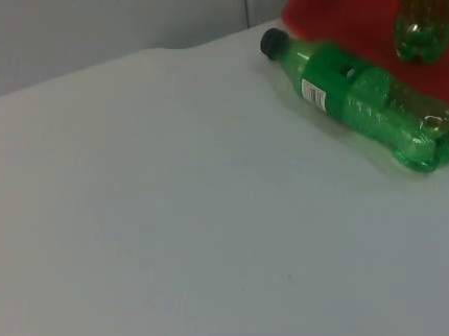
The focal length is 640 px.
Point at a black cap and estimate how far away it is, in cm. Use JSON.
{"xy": [275, 40], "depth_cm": 66.3}
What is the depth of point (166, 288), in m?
0.508
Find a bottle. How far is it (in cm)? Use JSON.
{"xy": [350, 88], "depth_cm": 57.9}
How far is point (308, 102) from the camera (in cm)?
65.3
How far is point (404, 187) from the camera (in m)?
0.561
